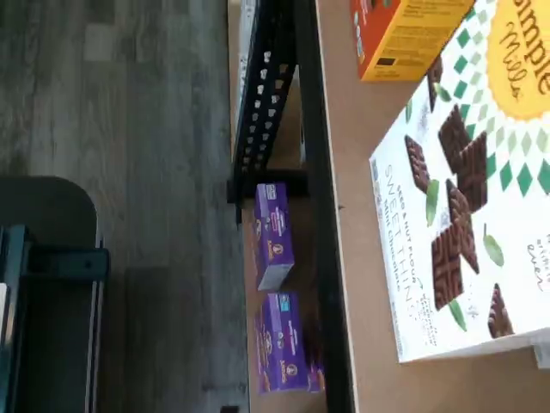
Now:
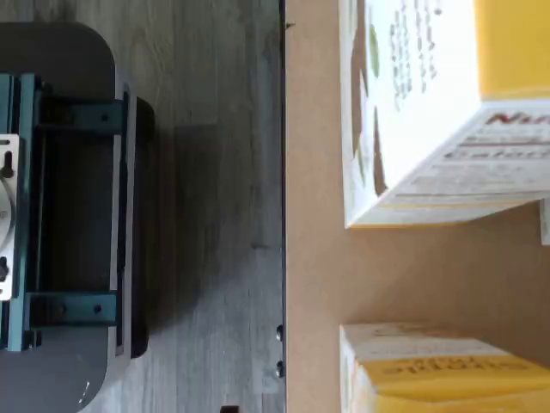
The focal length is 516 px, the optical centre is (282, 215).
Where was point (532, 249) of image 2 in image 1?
[534, 373]
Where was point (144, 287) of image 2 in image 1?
out of view
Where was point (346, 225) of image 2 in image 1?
[404, 361]
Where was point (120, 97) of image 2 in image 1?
[98, 246]
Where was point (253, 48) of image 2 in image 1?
[203, 198]
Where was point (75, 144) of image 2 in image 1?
[52, 290]
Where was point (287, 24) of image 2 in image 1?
[339, 207]
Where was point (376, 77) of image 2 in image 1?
[500, 266]
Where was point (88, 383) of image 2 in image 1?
out of view
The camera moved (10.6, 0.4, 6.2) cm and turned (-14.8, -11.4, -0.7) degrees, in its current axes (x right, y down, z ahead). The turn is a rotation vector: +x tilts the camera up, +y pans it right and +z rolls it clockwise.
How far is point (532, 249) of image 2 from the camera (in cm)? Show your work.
Match in image 1: (534, 373)
Lens distortion: small
Corrected for the turn = (534, 373) rotated by (14.8, 11.4, 0.7) degrees = (659, 249)
Parallax in x = 659 - 532 = 127 px
Pixels from centre = 659 - 282 = 377 px
Depth = (focal length * move right - pixels from centre * move ahead) / parallax = (516 * 10.6 - 377 * 6.2) / 127 = (5469.6 - 2337.4) / 127 = 3132.2 / 127 = 24.7 cm
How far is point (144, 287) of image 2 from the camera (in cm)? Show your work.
Match in image 1: out of view, so can't triangulate
Depth by eye: about 93.6 cm
